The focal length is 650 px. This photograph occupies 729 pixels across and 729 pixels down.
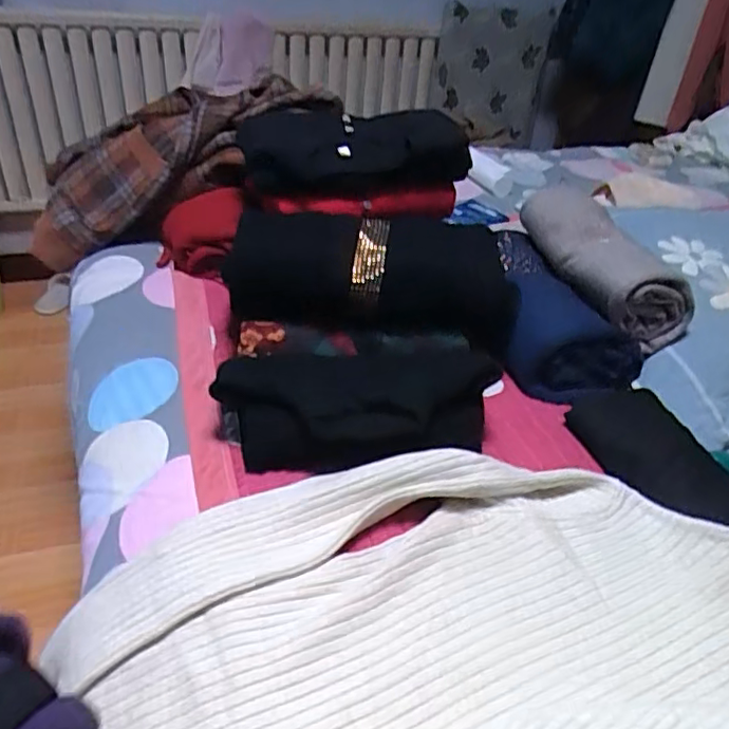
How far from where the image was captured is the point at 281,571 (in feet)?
1.638

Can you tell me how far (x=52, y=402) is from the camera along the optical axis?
1.676 meters

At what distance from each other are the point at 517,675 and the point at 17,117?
1.800 m

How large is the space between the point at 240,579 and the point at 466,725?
7.46 inches

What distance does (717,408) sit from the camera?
0.699 meters

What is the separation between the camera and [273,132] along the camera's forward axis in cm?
86.0

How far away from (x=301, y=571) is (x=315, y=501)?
0.065 m

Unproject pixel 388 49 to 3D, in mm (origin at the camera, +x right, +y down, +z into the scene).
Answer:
(74, -980, 2010)

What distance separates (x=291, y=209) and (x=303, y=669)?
52.0cm

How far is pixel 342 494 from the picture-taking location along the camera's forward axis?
21.78 inches

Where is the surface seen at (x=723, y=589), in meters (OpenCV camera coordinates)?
(0.283, 0.177, 0.511)

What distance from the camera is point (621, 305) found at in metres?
0.700

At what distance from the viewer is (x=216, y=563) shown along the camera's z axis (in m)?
0.501

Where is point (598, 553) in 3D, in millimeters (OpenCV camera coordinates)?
(196, 158, 542)

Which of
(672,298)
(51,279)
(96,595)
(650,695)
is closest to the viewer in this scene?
(650,695)

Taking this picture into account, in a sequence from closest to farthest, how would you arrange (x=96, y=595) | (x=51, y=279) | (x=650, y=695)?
(x=650, y=695) < (x=96, y=595) < (x=51, y=279)

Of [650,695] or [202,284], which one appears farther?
[202,284]

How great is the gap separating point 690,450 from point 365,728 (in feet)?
1.386

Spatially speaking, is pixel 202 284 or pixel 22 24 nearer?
pixel 202 284

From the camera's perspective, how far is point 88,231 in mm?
873

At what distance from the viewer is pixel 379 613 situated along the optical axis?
48.2 centimetres

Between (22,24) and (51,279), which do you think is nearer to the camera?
(22,24)

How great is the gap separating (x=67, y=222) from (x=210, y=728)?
685 mm
